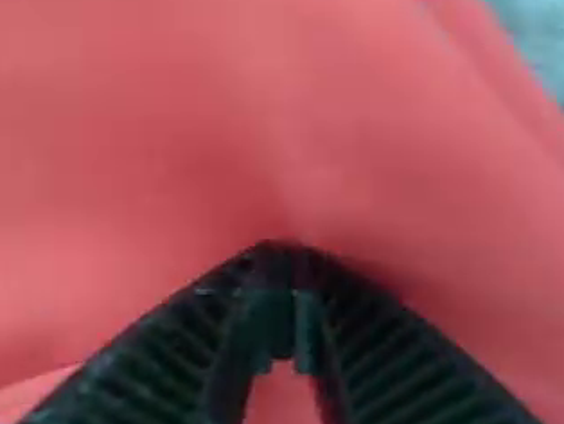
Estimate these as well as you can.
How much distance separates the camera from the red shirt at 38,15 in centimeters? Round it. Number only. 11
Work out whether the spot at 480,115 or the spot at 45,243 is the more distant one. spot at 45,243
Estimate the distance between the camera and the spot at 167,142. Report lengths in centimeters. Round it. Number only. 12
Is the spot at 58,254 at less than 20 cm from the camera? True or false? true
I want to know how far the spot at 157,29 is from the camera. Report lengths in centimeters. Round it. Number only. 11
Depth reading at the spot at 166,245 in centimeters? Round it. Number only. 13
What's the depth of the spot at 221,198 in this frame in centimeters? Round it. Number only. 12
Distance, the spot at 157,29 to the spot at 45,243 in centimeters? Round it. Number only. 4
